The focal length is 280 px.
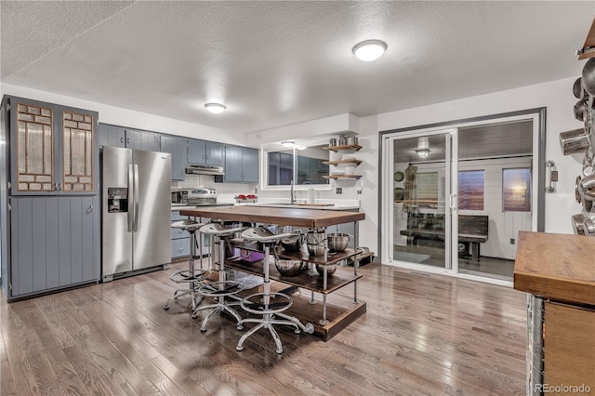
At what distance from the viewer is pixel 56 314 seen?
8.73 feet

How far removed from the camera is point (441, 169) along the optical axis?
4152 mm

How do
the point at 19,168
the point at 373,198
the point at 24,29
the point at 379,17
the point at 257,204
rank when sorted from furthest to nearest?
the point at 257,204, the point at 373,198, the point at 19,168, the point at 379,17, the point at 24,29

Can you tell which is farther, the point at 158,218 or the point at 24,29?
the point at 158,218

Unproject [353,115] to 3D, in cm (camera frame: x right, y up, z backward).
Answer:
(91, 133, -459)

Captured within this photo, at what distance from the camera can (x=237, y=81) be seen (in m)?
3.23

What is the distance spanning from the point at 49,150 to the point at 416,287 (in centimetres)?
452

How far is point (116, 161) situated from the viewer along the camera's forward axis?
374 cm

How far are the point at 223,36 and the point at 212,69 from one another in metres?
0.65

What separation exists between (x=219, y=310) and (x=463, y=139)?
4.63m

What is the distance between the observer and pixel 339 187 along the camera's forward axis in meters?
5.06

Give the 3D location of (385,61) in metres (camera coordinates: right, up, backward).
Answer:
(0.85, 1.31, -2.74)

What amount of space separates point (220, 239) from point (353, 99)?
102 inches

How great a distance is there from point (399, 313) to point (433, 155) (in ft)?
8.66

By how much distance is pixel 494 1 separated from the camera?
6.21 ft

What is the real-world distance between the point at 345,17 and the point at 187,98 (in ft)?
8.25

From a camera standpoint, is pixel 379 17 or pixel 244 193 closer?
pixel 379 17

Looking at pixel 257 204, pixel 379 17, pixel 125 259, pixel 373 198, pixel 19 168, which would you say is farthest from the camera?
pixel 257 204

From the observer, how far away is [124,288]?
3.40 meters

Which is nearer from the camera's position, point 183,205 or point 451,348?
point 451,348

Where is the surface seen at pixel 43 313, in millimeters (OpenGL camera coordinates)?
(-2400, -1093, -2680)

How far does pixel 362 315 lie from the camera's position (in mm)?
2646

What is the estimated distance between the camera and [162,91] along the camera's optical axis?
355cm
